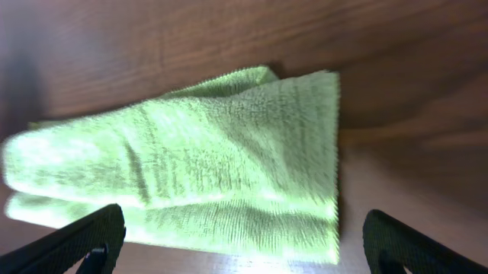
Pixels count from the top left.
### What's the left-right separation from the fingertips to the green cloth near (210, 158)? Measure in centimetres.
2.0 centimeters to the left

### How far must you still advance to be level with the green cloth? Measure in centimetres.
6.8 centimeters

